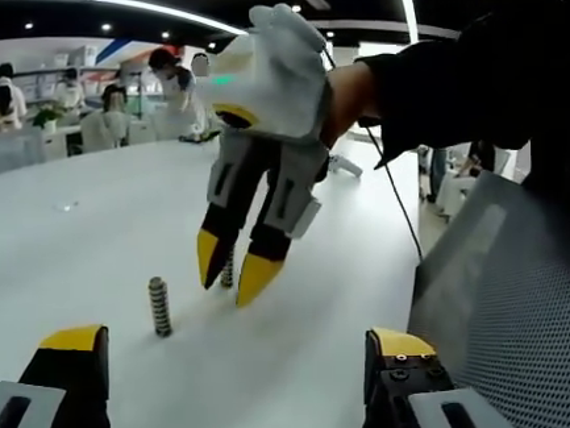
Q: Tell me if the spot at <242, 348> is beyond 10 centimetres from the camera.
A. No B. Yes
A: B
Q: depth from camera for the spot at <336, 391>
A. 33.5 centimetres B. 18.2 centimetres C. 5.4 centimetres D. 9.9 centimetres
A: B
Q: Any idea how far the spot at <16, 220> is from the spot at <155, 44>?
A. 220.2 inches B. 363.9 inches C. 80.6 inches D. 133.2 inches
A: A
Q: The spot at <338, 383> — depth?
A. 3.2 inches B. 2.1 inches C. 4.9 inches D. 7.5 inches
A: D
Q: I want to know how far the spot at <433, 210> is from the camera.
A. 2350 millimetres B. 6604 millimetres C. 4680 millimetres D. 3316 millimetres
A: D
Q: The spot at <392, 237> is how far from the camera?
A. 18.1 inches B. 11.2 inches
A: A
